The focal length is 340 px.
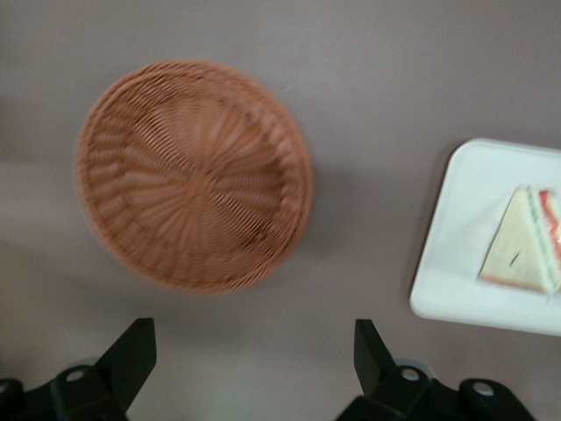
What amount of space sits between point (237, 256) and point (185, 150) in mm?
162

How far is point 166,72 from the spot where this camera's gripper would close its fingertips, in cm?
32.3

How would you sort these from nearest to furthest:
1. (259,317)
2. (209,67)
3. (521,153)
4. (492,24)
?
(209,67) < (492,24) < (521,153) < (259,317)

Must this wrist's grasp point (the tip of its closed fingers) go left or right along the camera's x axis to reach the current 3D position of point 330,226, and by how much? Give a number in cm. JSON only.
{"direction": "right", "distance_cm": 8.0}

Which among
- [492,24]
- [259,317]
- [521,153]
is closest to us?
[492,24]

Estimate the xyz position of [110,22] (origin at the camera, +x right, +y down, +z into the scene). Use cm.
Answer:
(-21.2, -23.7, 41.5)

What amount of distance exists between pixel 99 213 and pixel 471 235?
1.679 ft

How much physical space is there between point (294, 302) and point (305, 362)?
0.12 meters

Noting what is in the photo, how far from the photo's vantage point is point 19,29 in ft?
1.38

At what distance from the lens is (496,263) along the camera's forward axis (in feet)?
1.63

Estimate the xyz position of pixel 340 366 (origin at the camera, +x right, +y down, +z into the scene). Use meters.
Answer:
(0.095, 0.250, 0.561)

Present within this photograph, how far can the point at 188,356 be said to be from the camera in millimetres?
563

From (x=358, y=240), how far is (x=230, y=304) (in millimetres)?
222

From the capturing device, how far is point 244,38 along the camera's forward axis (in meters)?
0.42

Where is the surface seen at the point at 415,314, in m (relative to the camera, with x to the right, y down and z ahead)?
(0.207, 0.155, 0.528)

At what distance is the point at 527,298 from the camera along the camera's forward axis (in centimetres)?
51.2

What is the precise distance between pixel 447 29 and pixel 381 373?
439 mm

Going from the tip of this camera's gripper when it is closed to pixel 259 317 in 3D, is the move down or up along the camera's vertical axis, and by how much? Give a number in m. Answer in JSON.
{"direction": "down", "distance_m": 0.109}

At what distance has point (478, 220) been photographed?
0.48 meters

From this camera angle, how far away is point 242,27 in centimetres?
41.3

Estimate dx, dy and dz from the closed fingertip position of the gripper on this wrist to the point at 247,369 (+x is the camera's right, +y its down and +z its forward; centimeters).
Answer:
(-4.7, 20.7, 40.4)

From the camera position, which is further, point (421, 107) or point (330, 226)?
point (330, 226)

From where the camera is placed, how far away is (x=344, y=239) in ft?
1.62

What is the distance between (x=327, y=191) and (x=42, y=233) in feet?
1.40

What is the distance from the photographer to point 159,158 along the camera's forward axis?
456 mm

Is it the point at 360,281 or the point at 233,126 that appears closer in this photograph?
the point at 233,126

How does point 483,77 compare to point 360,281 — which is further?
point 360,281
